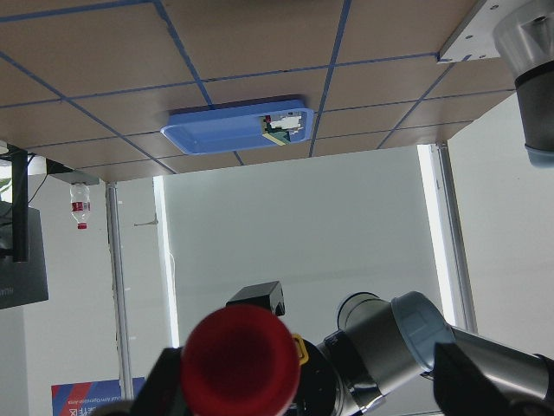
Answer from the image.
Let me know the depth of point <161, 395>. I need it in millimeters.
I'd estimate 115 millimeters.
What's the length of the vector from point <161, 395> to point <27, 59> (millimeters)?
About 620 millimeters, straight-line.
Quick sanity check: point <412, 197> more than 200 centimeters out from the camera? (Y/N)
Y
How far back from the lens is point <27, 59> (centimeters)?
57.1 centimeters.
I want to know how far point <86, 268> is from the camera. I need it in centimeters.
Depth: 260.0 centimeters.
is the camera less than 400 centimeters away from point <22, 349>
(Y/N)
Y
